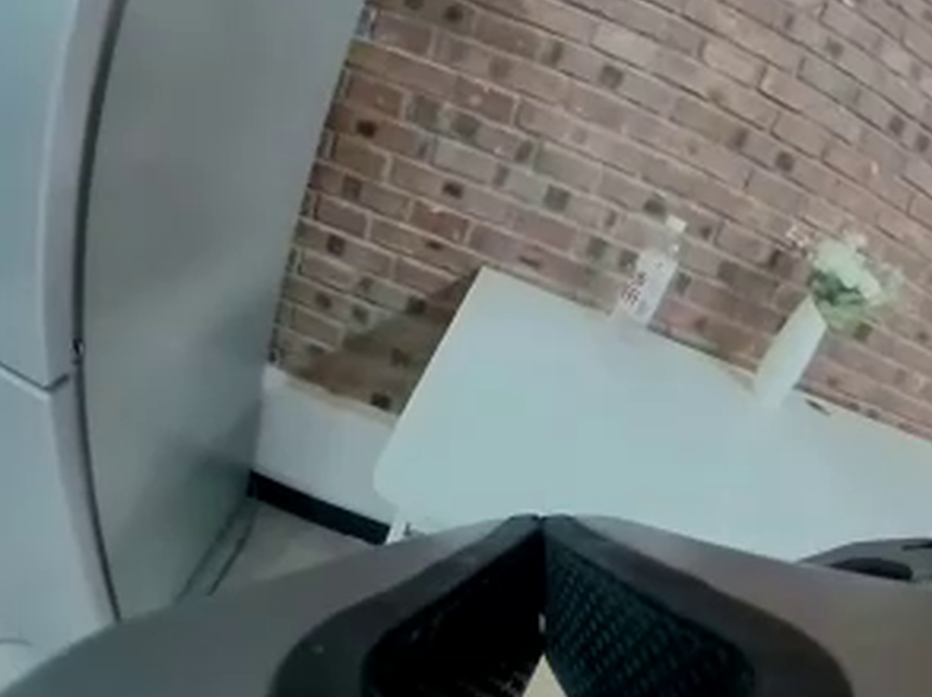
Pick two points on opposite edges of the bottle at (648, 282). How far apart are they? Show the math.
Real size: about 18.5 cm
Edges: (628, 319), (683, 219)
Apparent size = sqrt((683 - 628)^2 + (319 - 219)^2) = 114 px
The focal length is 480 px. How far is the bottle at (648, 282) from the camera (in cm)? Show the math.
Distance = focal length * real size / apparent size = 480 * 18.5 / 114 = 77.9 cm
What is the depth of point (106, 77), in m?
0.273
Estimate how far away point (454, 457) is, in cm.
38.2
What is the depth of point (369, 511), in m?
1.010
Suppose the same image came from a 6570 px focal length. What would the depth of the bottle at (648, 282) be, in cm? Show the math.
Distance = focal length * real size / apparent size = 6570 * 18.5 / 114 = 1066.2 cm
